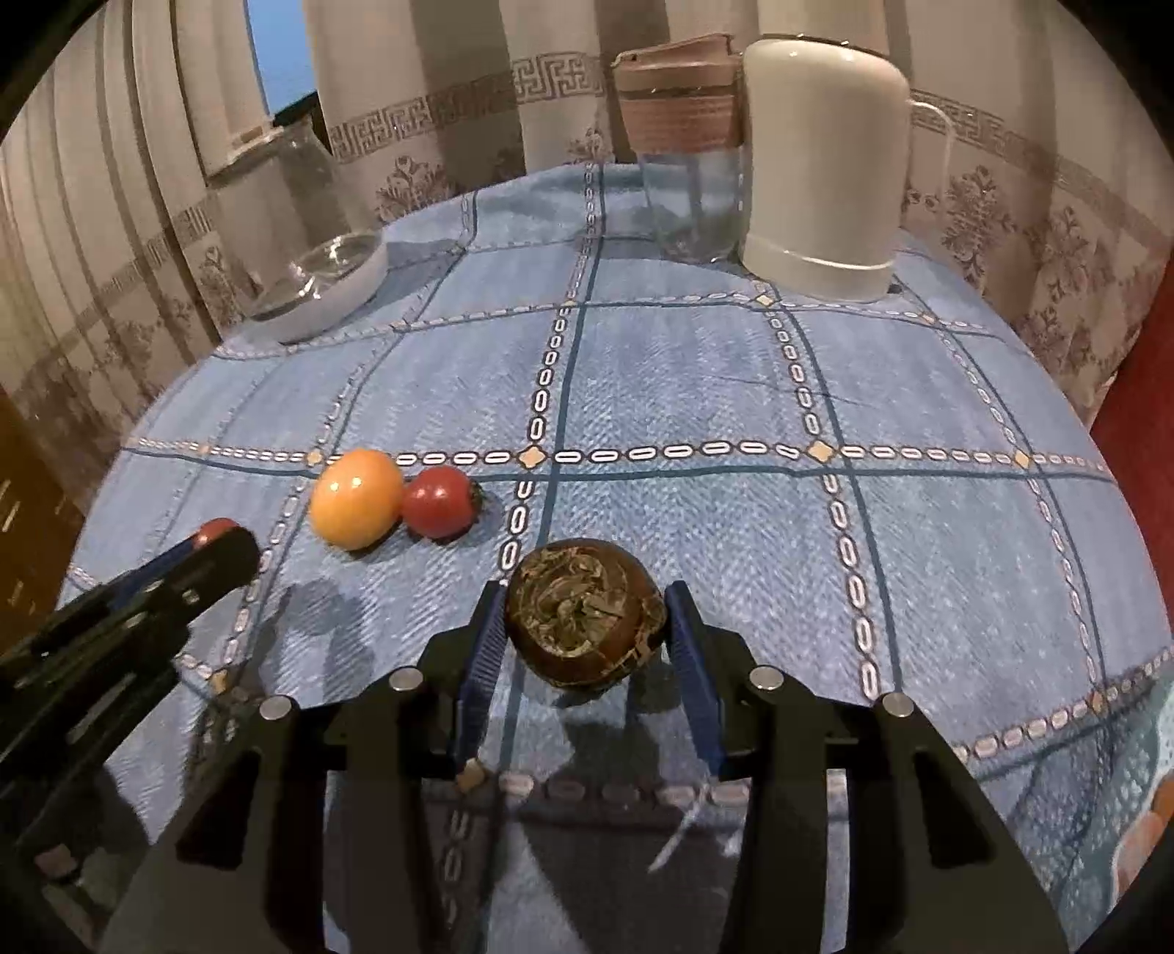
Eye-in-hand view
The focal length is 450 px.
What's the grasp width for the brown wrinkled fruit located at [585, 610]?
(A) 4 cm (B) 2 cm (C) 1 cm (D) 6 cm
A

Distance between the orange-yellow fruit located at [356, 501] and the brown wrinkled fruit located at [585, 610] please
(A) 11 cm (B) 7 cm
A

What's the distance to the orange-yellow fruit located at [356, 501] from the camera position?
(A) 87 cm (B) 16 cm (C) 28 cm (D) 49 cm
B

